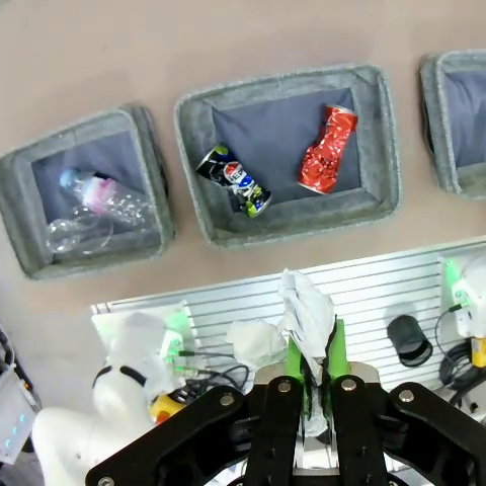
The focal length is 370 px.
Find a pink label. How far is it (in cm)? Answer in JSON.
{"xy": [93, 189], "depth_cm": 49.2}
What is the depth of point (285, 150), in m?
0.536
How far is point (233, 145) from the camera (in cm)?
52.5
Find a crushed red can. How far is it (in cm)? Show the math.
Pixel: (327, 148)
Opposite edges: (312, 191), (342, 109)
Apparent size = √((342 − 312)² + (191 − 109)²) = 87 px
True size ≈ 12.2 cm
Depth = focal length × true size / apparent size = 370 × 12.2 / 87 = 51.9 cm
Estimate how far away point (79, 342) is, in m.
1.705
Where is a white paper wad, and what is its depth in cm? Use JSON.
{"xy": [303, 308], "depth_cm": 13.1}
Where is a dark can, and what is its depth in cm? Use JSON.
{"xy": [233, 179], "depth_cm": 50.5}
